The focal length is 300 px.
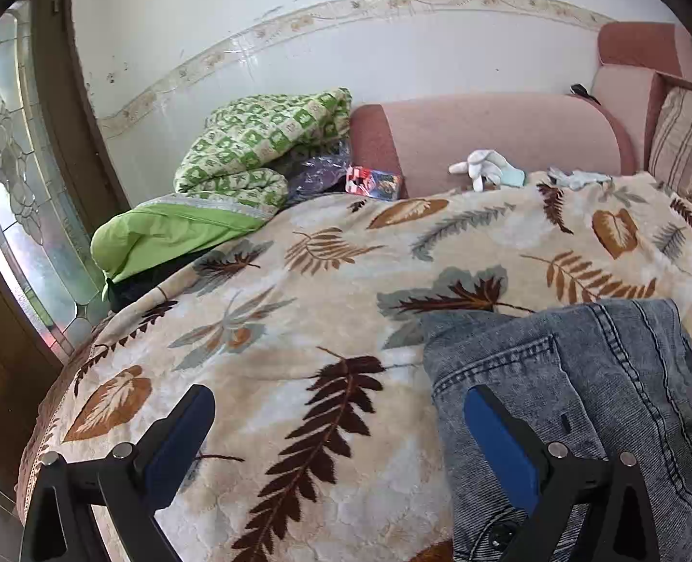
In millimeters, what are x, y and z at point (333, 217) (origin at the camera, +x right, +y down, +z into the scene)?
(-23, -119, 541)

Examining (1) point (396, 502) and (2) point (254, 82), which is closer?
(1) point (396, 502)

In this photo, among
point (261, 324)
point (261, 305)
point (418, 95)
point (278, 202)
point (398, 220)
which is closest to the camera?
point (261, 324)

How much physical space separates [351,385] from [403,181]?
491mm

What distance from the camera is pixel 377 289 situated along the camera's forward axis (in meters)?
0.329

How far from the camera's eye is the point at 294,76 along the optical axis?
73.6 cm

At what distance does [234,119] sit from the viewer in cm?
62.0

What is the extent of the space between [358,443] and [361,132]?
644 mm

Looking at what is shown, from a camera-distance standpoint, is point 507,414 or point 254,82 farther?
point 254,82

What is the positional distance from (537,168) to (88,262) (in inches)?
51.17

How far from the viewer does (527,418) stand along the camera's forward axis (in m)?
0.122

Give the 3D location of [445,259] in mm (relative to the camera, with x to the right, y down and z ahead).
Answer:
(123, -28, 354)

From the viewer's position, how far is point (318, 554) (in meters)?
0.113

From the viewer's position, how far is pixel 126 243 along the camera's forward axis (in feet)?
1.484

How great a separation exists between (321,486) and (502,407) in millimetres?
130

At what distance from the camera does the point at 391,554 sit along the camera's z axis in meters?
0.108

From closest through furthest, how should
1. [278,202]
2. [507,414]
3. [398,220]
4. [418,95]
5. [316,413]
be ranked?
1. [507,414]
2. [316,413]
3. [398,220]
4. [278,202]
5. [418,95]

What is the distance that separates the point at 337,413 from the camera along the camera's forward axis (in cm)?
20.3

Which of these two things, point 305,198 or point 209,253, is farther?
point 305,198

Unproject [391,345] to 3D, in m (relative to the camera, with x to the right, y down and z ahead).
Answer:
(0.040, 0.056, 0.252)

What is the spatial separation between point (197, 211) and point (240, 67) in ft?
1.980

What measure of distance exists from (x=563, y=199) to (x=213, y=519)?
64.3cm

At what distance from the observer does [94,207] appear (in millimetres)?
733
